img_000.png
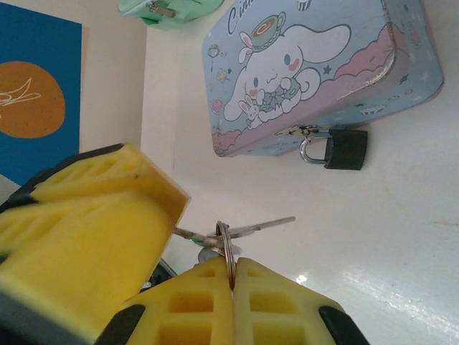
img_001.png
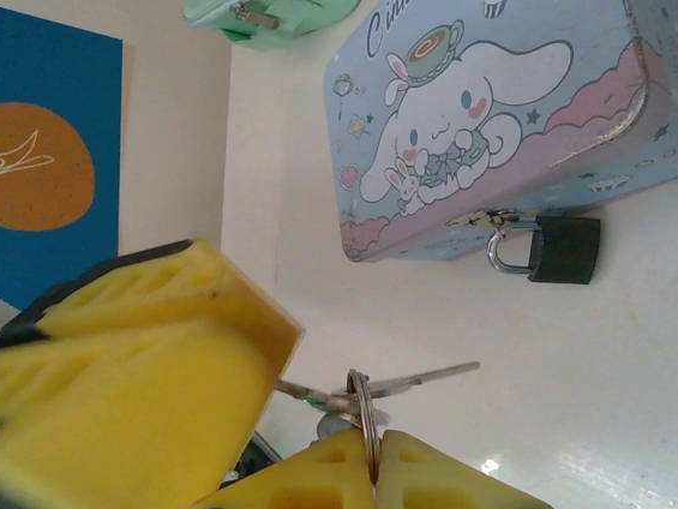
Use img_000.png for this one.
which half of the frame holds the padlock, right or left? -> Right
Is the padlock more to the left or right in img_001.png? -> Right
